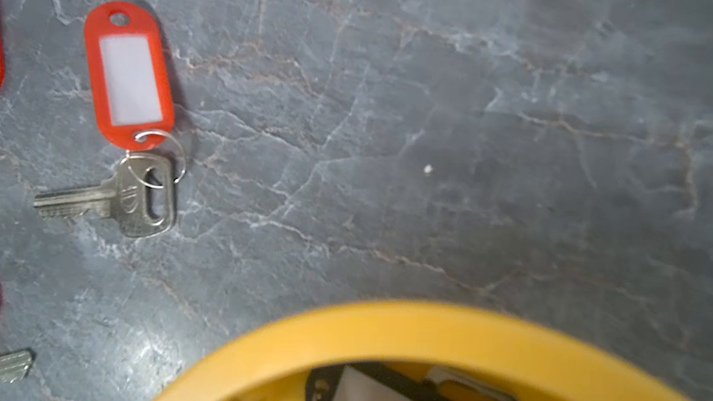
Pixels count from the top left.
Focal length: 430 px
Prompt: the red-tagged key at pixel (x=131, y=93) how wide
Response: 22 mm

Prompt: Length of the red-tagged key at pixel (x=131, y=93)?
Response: 49 mm

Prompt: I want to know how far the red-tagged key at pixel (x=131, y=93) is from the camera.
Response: 131 mm

